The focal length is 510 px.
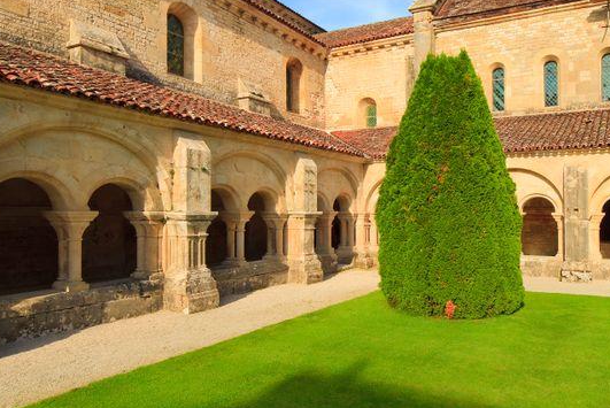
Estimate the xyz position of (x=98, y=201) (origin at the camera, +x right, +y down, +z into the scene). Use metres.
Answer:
(-5.42, -0.16, 14.90)

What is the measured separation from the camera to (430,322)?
9.03 m

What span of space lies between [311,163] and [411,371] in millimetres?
8418

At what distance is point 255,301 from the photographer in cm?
1194

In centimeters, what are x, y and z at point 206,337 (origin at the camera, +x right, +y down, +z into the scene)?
(-152, 213, 898)

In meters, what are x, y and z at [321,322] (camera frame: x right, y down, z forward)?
(0.37, 2.10, 9.49)

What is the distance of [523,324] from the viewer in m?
8.61

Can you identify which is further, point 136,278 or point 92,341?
point 136,278

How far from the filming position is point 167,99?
1116cm

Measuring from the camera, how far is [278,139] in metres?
13.1

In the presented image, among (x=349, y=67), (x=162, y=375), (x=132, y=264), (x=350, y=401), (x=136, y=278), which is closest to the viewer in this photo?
(x=350, y=401)

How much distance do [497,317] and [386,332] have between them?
2.26m

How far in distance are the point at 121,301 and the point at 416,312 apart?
5540mm

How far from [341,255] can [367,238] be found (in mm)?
1121

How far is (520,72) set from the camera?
55.1 ft

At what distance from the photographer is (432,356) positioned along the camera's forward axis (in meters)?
7.19

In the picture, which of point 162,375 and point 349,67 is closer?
point 162,375

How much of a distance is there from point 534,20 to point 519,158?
5790mm

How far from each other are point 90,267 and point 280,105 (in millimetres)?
7668

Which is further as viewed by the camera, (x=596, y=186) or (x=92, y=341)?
(x=596, y=186)

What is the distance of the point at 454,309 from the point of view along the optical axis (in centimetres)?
909

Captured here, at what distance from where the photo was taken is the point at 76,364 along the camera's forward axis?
7.78m

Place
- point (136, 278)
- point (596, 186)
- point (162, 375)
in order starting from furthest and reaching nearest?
point (596, 186)
point (136, 278)
point (162, 375)
